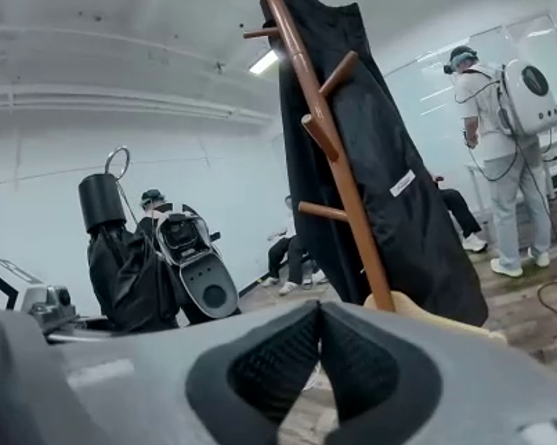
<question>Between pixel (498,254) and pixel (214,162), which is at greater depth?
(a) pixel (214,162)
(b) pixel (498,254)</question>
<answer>a</answer>
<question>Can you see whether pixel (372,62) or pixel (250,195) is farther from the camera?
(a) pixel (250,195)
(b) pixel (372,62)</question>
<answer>a</answer>
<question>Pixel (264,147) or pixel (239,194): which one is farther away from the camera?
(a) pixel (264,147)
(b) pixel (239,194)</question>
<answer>a</answer>
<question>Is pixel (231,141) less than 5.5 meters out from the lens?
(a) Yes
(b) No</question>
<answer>a</answer>
